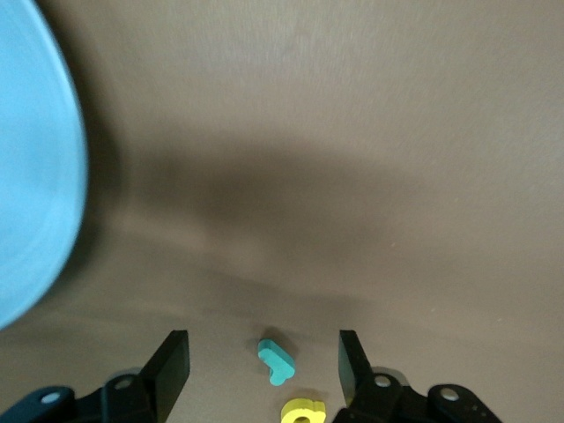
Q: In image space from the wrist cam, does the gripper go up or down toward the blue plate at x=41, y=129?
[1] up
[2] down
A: 1
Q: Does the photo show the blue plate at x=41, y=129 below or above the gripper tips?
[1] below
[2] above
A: 2
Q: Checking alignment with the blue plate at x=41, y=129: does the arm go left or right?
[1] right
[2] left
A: 2
